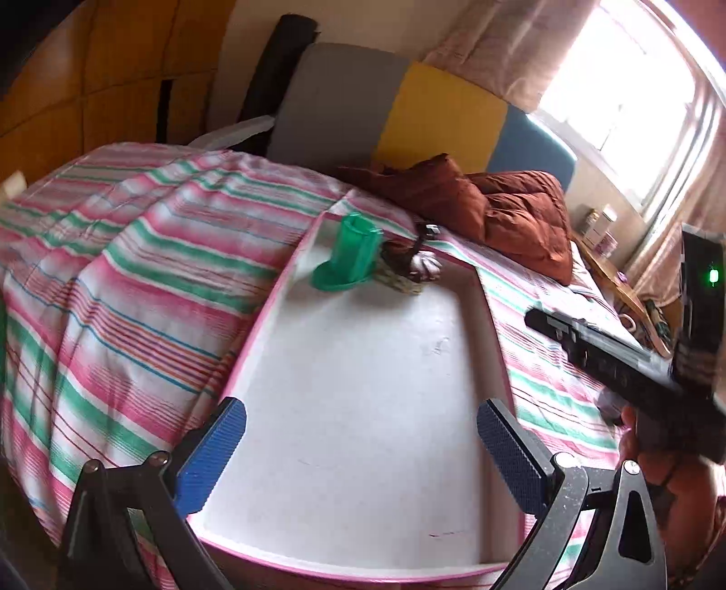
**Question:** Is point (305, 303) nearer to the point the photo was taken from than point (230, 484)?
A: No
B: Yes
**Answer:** A

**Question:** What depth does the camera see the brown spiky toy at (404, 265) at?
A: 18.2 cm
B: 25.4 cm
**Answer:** B

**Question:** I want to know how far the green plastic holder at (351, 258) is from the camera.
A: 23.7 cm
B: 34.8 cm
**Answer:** A

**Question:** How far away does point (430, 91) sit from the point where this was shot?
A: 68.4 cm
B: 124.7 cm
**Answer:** A

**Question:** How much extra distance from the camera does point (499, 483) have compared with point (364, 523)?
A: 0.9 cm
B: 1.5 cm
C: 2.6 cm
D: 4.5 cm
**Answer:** C

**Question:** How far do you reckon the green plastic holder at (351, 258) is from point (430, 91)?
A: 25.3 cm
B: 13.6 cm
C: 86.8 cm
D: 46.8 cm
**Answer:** C

